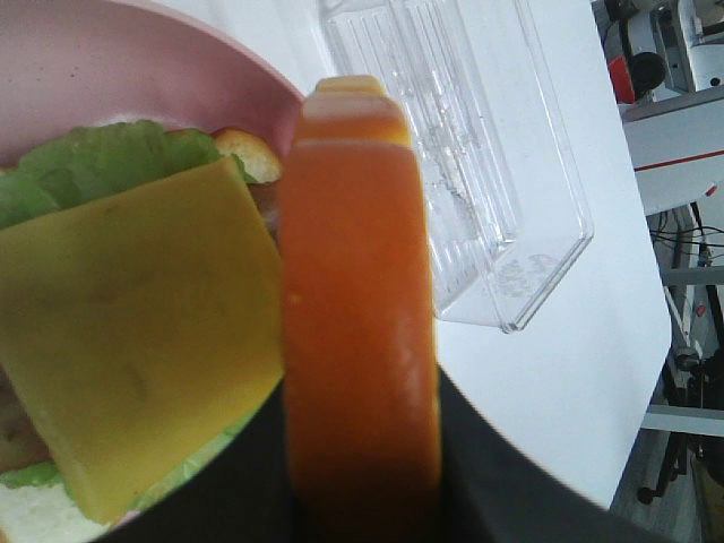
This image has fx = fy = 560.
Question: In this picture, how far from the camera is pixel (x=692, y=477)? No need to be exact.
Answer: 294cm

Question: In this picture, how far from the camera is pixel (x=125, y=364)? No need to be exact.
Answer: 15cm

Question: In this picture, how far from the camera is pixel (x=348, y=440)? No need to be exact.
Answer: 7cm

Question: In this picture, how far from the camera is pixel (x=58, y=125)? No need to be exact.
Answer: 18cm

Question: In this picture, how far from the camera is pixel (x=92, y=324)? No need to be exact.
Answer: 15cm

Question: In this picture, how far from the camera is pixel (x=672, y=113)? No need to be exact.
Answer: 145cm

